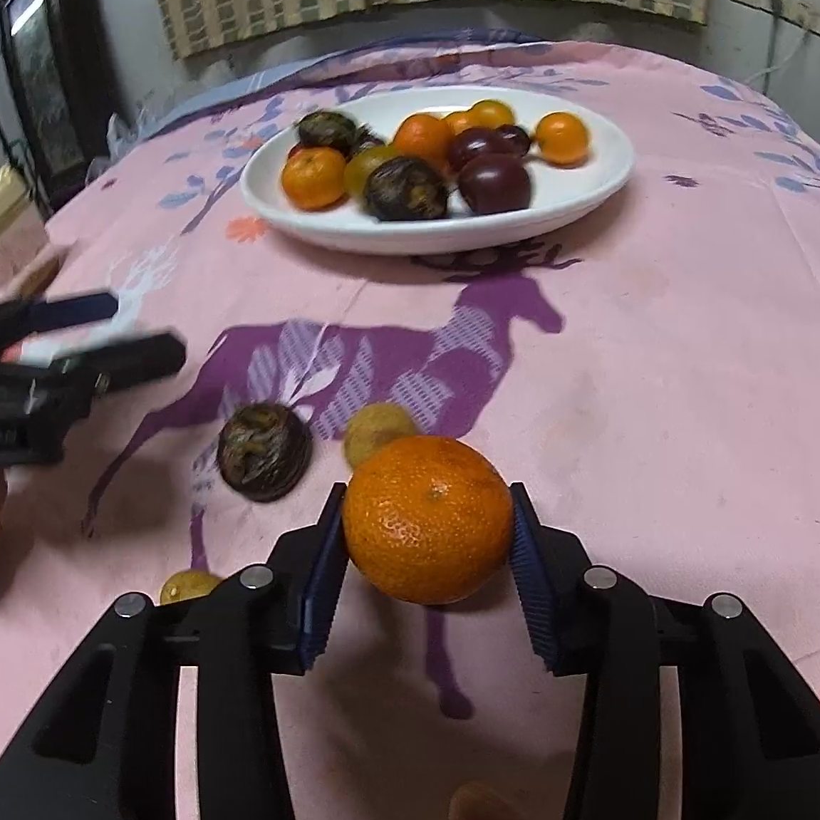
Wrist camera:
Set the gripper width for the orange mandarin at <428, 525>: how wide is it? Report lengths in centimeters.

4.0 cm

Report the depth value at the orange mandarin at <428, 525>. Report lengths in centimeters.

9.3 cm

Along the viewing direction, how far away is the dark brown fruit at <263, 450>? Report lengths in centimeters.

14.0 cm

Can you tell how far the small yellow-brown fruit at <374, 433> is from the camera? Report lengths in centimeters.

13.3 cm

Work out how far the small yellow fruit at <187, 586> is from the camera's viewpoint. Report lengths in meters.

0.104 m

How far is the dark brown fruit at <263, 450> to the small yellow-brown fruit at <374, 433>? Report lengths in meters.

0.040 m

